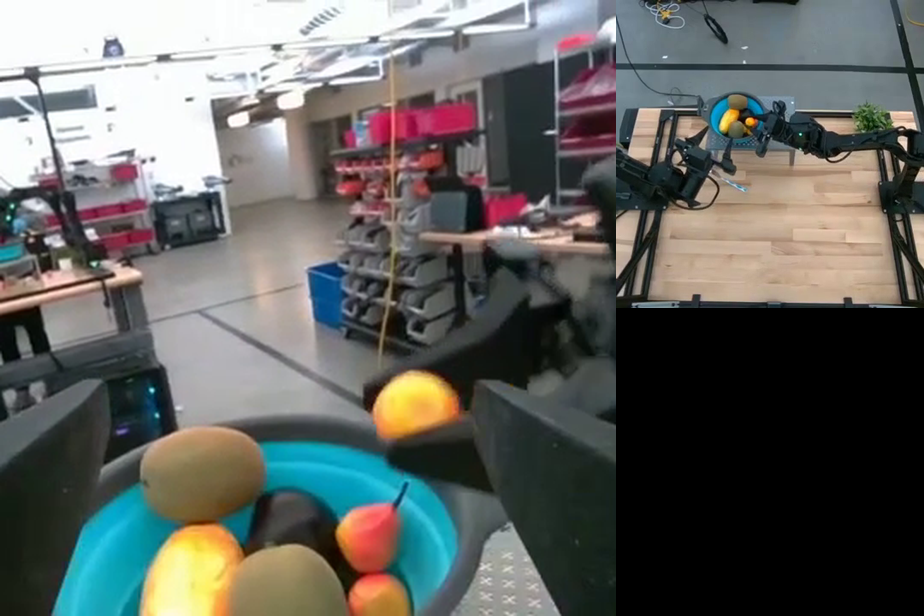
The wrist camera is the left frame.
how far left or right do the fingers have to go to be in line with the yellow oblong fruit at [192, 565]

3.5 centimeters to the left

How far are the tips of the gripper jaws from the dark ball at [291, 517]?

20.4 centimeters

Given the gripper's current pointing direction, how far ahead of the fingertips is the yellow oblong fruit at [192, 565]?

11.1 centimeters

